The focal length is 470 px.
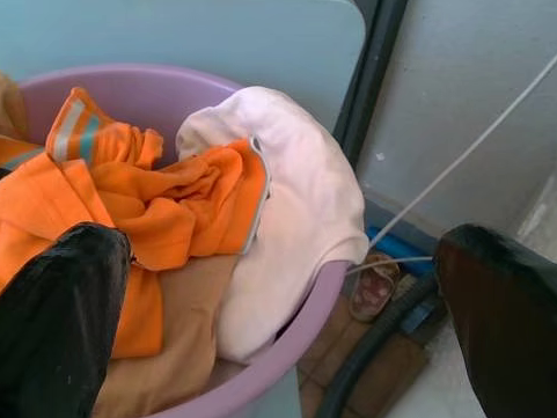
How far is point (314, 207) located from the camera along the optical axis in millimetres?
327

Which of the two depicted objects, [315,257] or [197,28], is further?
[197,28]

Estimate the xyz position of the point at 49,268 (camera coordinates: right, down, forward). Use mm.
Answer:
(-37, 9, 73)

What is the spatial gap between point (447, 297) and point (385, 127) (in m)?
0.885

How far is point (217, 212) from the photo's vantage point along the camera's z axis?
33.6 cm

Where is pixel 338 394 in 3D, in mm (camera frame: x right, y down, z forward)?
(107, 332, 844)

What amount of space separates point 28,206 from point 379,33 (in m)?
0.709

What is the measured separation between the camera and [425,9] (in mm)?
791

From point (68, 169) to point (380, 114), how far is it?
2.521ft

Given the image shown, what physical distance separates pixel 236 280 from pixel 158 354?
72 millimetres

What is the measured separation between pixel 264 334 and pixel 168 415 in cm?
8.1

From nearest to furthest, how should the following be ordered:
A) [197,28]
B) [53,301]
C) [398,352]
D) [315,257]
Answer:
[53,301] → [315,257] → [197,28] → [398,352]

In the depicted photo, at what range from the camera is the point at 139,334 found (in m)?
0.269

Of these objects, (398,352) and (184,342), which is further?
(398,352)

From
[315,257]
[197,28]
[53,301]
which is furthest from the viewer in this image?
[197,28]

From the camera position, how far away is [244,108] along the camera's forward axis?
385 mm

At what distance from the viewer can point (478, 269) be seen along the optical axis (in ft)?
0.295

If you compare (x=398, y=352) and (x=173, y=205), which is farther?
(x=398, y=352)

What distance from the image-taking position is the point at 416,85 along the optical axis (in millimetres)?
872

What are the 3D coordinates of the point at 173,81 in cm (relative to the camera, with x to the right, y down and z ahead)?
(-9.4, -11.3, 41.0)

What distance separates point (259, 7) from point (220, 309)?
27.2 centimetres

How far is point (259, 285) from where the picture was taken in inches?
12.07

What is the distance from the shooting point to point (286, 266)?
12.08 inches
